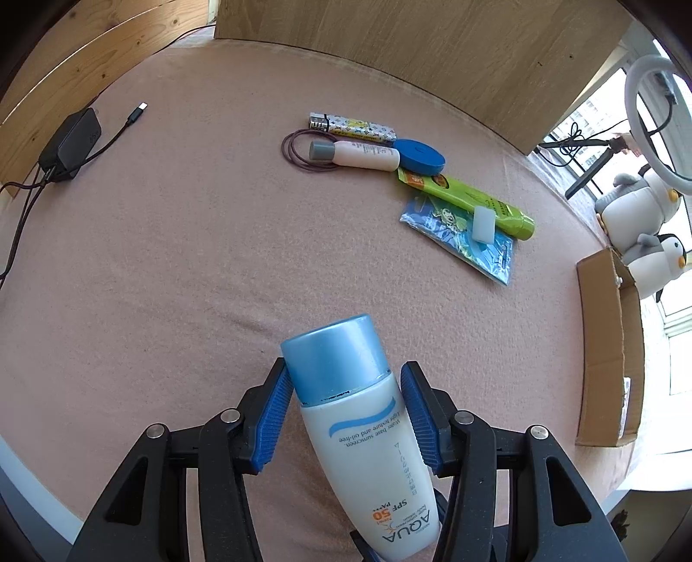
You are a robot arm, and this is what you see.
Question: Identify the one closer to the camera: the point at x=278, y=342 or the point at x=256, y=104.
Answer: point at x=278, y=342

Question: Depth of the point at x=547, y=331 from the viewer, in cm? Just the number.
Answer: 21.6

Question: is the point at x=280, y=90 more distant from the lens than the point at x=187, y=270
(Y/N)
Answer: Y

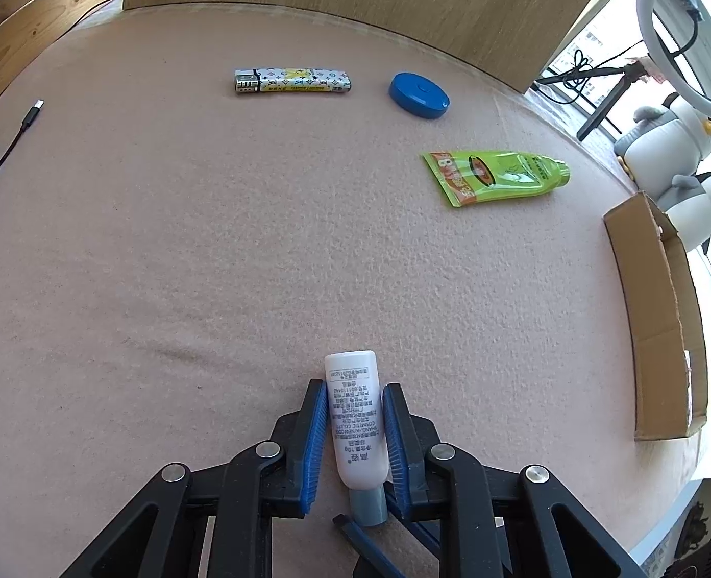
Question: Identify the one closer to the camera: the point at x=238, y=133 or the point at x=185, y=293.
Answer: point at x=185, y=293

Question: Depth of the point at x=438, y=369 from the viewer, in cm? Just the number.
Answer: 15.5

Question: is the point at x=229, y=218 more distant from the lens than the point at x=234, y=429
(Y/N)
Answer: Y

